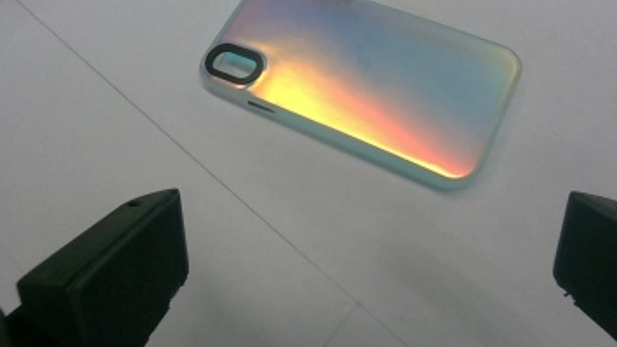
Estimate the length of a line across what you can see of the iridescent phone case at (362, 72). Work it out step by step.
Actual size ≈ 14.9 cm
Edges: (231, 17), (496, 129)
Apparent size = √((496 − 231)² + (129 − 17)²) = 288 px
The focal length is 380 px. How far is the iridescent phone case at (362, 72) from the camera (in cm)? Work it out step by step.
Distance from the camera = focal length × actual size / apparent size = 380 × 14.9 / 288 = 19.7 cm
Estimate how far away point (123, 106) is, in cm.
20.1
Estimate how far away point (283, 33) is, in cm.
19.6
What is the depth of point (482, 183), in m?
0.164
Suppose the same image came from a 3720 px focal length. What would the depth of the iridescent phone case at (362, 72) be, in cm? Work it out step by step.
Distance from the camera = focal length × actual size / apparent size = 3720 × 14.9 / 288 = 192.5 cm
